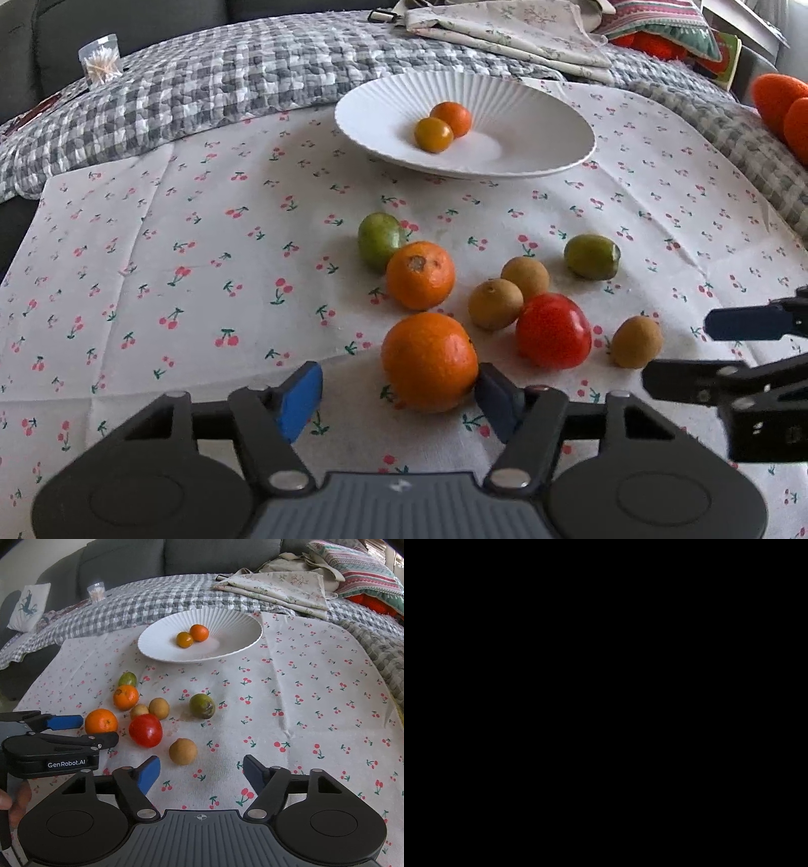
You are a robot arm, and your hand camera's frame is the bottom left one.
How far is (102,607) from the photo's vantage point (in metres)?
0.45

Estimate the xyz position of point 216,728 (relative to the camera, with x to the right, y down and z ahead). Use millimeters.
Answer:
(15, 16, 208)

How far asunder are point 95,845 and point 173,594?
0.53 m

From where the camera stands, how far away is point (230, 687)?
0.25 metres

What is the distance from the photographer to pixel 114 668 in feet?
1.06

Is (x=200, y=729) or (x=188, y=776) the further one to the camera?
(x=200, y=729)

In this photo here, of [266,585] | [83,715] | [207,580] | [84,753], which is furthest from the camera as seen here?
[207,580]

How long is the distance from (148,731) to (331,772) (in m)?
0.19

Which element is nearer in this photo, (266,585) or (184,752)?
(184,752)

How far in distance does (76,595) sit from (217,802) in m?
1.33

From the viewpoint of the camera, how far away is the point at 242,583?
387 millimetres

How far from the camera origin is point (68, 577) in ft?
2.42

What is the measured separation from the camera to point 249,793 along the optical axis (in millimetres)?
158

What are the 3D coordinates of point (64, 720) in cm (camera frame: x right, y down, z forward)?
(-16.7, 0.8, 18.4)

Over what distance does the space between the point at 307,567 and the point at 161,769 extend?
755 mm

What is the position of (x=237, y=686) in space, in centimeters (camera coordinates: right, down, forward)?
(4.7, -3.6, 24.9)

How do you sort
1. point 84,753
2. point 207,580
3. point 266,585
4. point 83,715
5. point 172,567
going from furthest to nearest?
point 172,567
point 207,580
point 266,585
point 83,715
point 84,753

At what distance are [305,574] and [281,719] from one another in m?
0.52

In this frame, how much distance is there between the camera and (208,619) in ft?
1.16

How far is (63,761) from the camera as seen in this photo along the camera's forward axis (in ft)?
0.37

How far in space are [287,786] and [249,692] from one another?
0.585 feet

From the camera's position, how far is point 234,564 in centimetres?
64.4

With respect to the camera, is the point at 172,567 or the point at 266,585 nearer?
the point at 266,585
